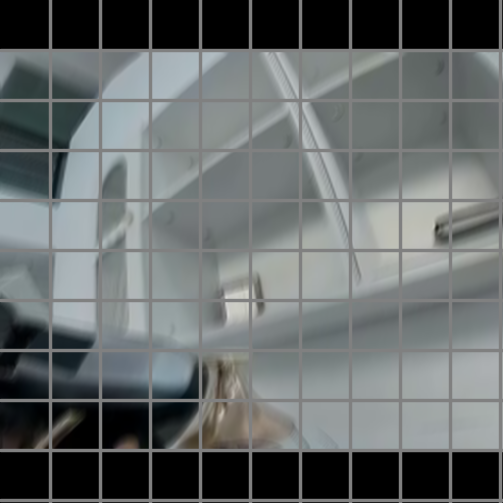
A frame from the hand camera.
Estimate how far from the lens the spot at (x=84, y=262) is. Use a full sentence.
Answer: The z-distance from the camera to the spot at (x=84, y=262) is 1.466 m.
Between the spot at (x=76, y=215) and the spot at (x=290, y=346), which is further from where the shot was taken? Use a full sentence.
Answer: Of the spot at (x=290, y=346) and the spot at (x=76, y=215), the more remote from the camera is the spot at (x=76, y=215).
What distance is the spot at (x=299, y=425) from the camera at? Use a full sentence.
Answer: The spot at (x=299, y=425) lies at roughly 0.508 m from the camera.
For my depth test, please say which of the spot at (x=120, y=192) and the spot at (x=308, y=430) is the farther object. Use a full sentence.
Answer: Looking at the spot at (x=120, y=192) and the spot at (x=308, y=430), the one further back is the spot at (x=120, y=192).
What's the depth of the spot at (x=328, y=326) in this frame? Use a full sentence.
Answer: From the viewpoint of this photo, the spot at (x=328, y=326) is 0.504 m away.
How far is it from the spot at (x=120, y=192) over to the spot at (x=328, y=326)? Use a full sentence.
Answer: The estimated distance from the spot at (x=328, y=326) to the spot at (x=120, y=192) is 0.641 m.
